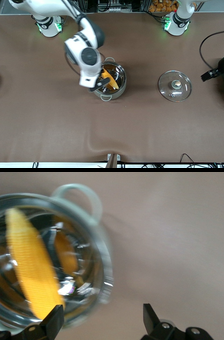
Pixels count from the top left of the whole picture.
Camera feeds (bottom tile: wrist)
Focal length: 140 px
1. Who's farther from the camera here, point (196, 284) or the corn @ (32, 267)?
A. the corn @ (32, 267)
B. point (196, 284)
B.
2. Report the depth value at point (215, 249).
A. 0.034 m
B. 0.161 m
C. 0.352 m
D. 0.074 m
C.
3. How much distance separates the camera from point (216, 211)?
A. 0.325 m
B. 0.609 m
A.
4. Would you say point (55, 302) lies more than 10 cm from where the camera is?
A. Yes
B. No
A.
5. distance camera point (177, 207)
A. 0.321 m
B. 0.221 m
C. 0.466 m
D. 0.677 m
A.
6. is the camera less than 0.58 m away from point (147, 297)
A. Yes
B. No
A.
